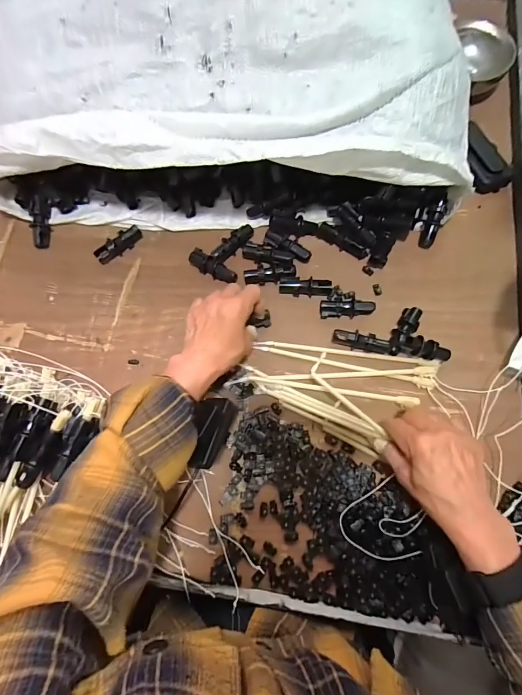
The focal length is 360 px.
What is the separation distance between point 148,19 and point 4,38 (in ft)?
0.56

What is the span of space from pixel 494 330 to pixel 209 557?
1.407 feet

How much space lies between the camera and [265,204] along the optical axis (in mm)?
472

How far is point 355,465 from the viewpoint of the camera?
0.41 meters

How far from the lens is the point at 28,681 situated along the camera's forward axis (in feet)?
0.59

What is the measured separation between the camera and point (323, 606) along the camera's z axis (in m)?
0.36

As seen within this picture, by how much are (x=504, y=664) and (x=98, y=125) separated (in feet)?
1.99

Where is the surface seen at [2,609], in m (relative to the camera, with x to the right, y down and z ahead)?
(-0.146, 0.148, 0.202)

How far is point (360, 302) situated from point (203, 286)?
0.674 ft

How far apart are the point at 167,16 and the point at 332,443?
514 millimetres

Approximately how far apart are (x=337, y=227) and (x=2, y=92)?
0.44m

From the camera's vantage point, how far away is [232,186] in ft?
1.64

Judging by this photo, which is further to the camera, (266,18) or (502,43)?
(502,43)

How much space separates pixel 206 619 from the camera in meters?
0.35

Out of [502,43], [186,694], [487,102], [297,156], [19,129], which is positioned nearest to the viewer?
[186,694]

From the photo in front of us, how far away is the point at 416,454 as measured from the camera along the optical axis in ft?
1.08

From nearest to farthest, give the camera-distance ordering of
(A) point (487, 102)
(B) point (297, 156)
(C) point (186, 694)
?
(C) point (186, 694), (B) point (297, 156), (A) point (487, 102)

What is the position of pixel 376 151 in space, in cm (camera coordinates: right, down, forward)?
(11.8, -20.2, 36.7)

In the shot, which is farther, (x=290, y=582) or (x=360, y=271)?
(x=360, y=271)

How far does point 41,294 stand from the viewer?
0.47m

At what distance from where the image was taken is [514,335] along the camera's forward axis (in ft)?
1.43

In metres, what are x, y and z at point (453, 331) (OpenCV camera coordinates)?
(0.245, -0.020, 0.455)

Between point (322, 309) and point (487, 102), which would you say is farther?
point (487, 102)
